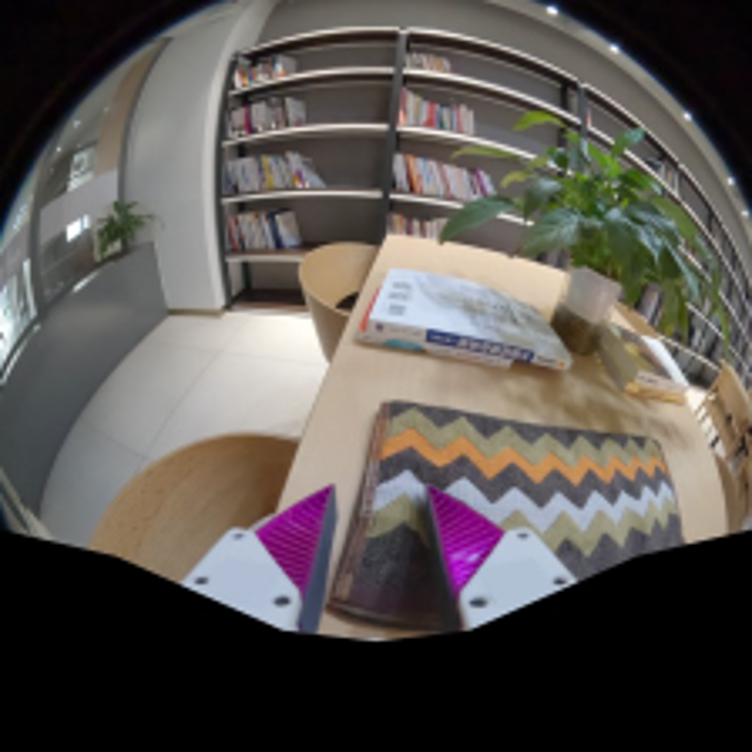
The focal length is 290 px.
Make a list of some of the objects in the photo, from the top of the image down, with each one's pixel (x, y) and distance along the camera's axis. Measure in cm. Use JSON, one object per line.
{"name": "thick white book", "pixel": [287, 223], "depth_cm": 163.3}
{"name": "wooden chair", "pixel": [330, 273], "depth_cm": 76.0}
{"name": "thick white book", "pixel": [454, 317], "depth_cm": 34.9}
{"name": "zigzag patterned placemat", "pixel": [599, 501], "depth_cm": 17.5}
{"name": "wooden chair", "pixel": [179, 505], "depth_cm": 23.0}

